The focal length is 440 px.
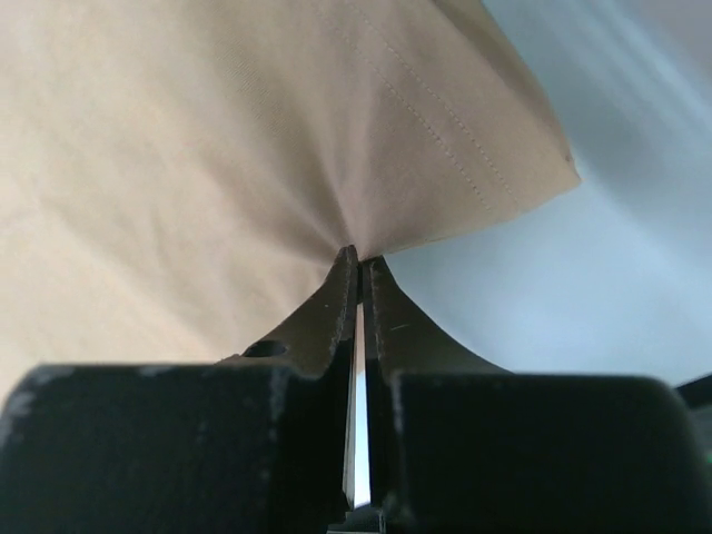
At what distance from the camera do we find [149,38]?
0.153 metres

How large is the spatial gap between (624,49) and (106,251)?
0.219 metres

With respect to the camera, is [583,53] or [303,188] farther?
[303,188]

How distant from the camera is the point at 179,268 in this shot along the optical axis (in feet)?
0.635

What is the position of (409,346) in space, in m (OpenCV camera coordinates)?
(0.008, 0.013, 0.075)

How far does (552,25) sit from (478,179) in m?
0.048

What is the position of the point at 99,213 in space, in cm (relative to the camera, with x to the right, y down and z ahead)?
(-11.9, -2.6, 19.6)

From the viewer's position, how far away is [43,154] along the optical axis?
0.192 m

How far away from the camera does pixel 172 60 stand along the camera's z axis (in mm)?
152

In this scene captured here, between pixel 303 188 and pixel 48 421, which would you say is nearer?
pixel 48 421

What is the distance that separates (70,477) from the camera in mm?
30

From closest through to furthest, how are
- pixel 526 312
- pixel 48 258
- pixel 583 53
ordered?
pixel 583 53 → pixel 526 312 → pixel 48 258

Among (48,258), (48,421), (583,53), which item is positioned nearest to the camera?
(48,421)

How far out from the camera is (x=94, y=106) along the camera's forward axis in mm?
175

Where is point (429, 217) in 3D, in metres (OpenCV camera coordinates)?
(0.023, -0.018, 0.149)

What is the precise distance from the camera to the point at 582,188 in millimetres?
139

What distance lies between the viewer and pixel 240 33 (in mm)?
143

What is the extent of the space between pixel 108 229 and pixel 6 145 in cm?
6.1

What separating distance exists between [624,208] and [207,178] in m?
0.149

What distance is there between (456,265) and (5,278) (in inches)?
9.45

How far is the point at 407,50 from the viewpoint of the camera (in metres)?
0.132

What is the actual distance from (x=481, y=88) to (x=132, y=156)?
13.9 centimetres
